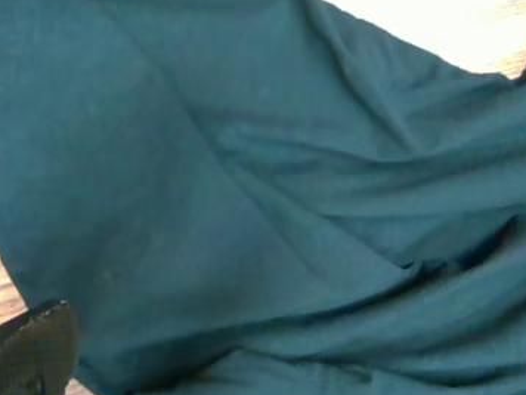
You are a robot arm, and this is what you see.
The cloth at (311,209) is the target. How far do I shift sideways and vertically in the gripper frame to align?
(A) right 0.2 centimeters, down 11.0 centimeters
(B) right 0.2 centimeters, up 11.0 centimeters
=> A
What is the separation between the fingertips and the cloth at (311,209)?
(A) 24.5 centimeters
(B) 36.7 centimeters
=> A
